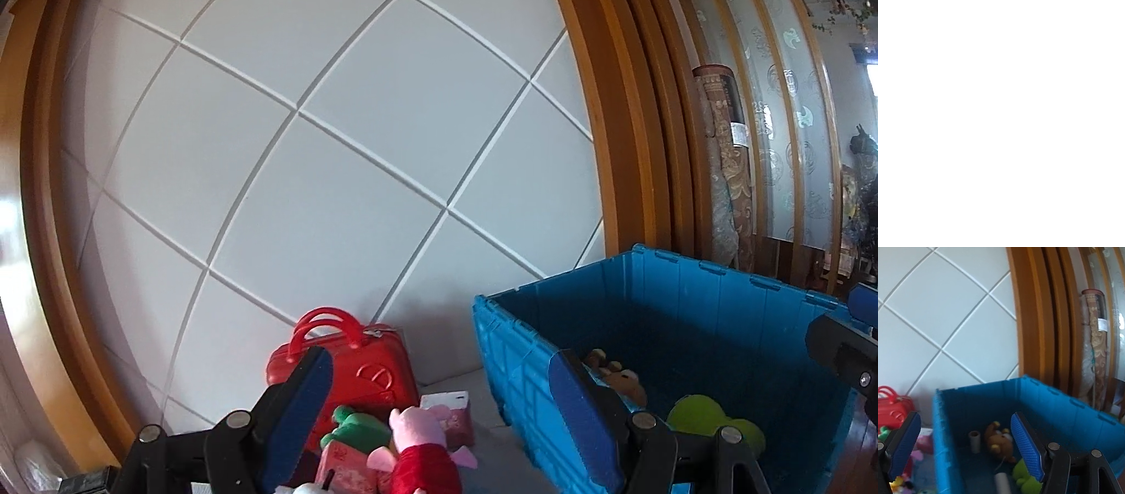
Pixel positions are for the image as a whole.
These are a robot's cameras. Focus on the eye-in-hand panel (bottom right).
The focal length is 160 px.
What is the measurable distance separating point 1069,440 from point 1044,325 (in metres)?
0.619

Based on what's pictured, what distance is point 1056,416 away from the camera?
519 mm

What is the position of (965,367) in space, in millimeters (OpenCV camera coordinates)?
(-200, -18, 873)

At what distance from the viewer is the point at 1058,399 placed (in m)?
0.510

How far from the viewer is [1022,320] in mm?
837

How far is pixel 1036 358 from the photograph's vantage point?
92.1 cm

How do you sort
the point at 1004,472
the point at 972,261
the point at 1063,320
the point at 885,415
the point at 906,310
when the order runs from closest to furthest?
1. the point at 1004,472
2. the point at 885,415
3. the point at 906,310
4. the point at 972,261
5. the point at 1063,320

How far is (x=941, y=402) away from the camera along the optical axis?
46.9 centimetres

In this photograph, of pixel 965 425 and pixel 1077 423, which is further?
pixel 965 425

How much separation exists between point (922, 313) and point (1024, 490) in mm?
888

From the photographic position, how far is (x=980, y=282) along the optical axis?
80.9cm

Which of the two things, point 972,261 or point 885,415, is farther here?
point 972,261

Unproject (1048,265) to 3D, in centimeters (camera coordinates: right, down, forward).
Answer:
(33.8, -64.7, 82.0)

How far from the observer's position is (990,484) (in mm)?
461

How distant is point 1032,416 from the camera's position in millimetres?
655

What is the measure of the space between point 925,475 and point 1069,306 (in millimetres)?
1210

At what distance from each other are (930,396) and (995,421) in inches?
16.15

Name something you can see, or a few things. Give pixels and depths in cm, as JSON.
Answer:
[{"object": "blue crate", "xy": [1067, 402], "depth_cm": 47.3}, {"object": "green plush", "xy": [1027, 482], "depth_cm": 40.2}, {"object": "brown teddy bear", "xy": [1001, 443], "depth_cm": 55.9}]
